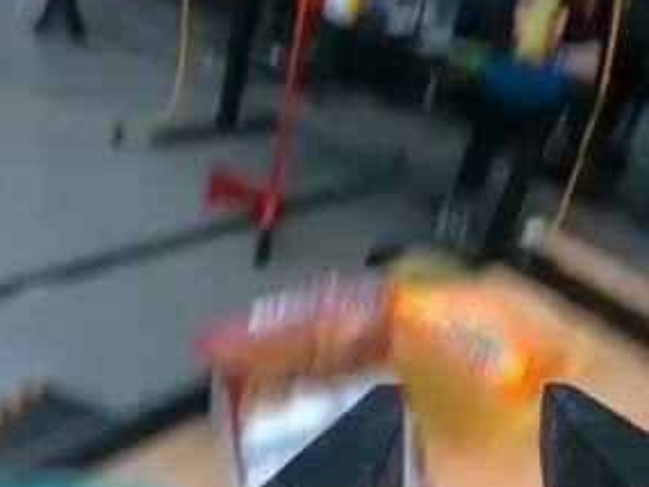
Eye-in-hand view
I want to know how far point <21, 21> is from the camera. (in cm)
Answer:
368.7 cm
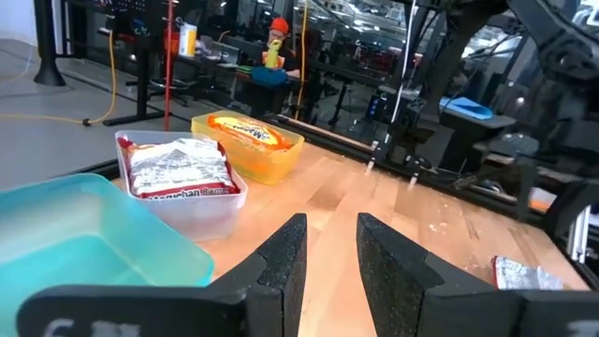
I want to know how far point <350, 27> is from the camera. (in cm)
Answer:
329.0 cm
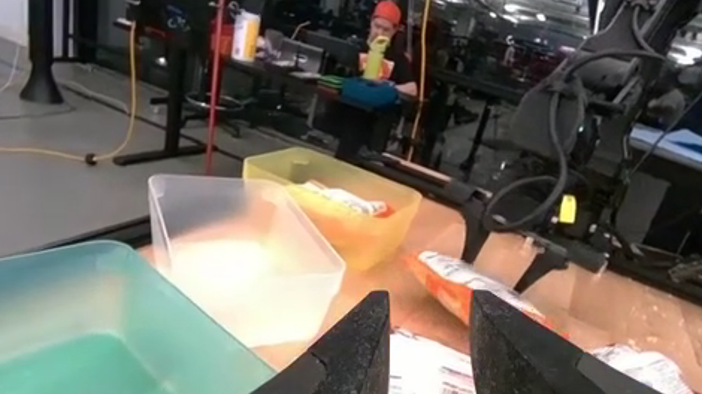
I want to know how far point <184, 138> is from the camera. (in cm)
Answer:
334.4 cm
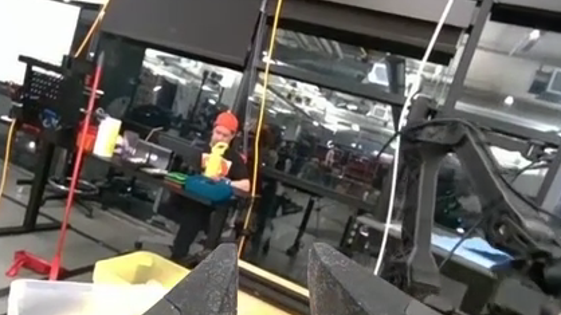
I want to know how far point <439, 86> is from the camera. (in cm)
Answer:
342.3 cm
